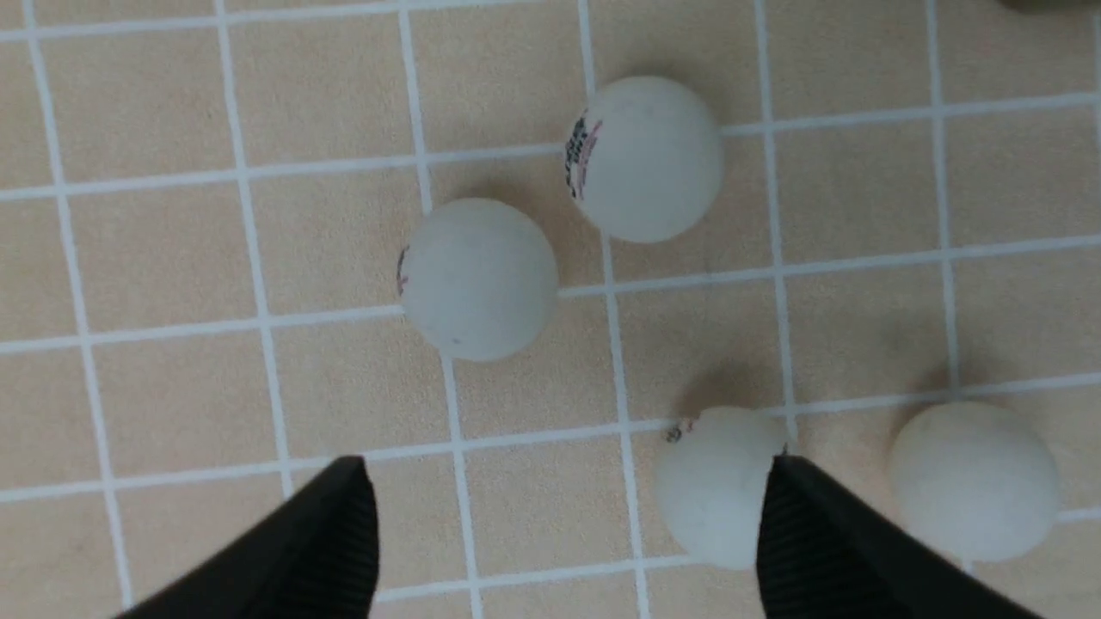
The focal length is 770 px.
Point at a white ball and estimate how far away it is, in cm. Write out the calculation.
Pixel: (643, 147)
Edges: (644, 76), (644, 242)
Apparent span = 242 − 76 = 166 px
Real span ≈ 3.9 cm
Distance = focal length × real span / apparent span = 770 × 3.9 / 166 = 18.1 cm
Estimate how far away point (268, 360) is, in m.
0.21
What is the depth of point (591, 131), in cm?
18.2
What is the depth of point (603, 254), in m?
0.21
